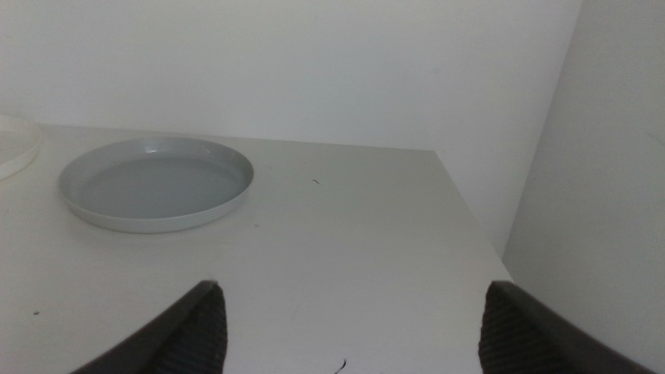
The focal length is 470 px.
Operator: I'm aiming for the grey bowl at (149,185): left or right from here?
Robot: I'm going with left.
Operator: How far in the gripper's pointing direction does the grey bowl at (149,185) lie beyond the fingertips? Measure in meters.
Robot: That'd be 0.364 meters.
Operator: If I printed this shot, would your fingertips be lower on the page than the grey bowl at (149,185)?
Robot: Yes.
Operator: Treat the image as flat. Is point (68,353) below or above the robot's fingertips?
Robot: In the image, point (68,353) is below the robot's fingertips.
